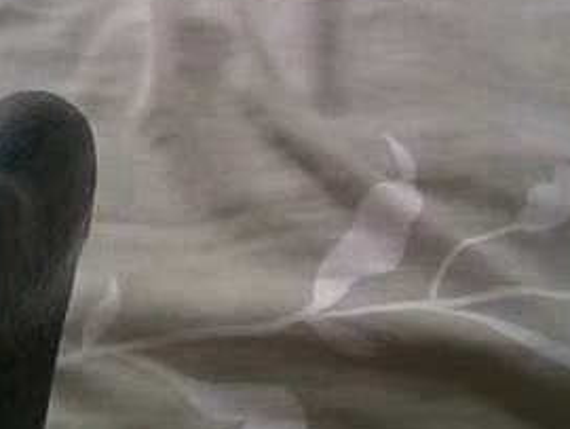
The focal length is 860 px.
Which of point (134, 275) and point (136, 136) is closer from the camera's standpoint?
point (134, 275)

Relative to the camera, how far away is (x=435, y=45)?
31.7cm

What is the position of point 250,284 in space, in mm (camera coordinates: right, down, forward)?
(-11, 21, 267)

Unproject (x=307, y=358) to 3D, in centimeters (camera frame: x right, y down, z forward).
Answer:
(0.6, 4.2, 26.0)

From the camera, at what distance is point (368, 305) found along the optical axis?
0.265 meters

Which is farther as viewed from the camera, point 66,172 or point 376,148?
point 376,148

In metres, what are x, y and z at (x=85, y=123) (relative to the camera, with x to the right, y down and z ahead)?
(-0.024, -0.011, 0.102)

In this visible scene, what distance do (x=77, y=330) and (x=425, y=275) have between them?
107 mm

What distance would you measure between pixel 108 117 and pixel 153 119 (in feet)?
0.053

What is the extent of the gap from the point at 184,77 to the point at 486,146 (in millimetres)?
110

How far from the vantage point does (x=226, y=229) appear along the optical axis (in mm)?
277

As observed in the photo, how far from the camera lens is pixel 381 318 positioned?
0.864ft

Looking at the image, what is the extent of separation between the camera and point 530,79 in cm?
30.9

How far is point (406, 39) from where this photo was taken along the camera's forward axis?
0.317 metres

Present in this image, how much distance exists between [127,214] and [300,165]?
59 mm

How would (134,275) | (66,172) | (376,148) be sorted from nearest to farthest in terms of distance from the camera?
(66,172) < (134,275) < (376,148)

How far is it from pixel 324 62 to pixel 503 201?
0.082 metres

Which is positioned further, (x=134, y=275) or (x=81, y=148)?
(x=134, y=275)

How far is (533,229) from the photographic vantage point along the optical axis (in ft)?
0.914

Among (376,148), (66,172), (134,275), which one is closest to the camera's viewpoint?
(66,172)

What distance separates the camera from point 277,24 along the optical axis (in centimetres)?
31.8

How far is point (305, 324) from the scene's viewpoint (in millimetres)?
262

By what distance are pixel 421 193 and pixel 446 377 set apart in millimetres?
59
